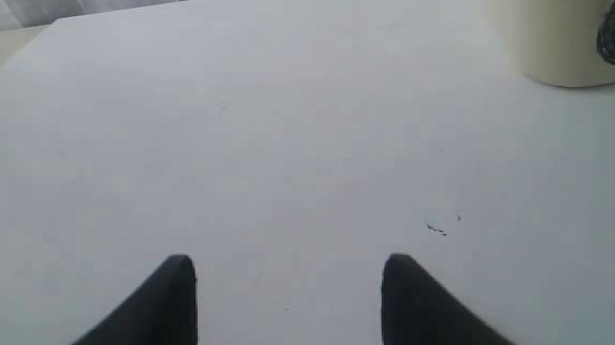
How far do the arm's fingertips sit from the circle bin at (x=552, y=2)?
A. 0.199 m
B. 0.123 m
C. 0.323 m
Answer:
C
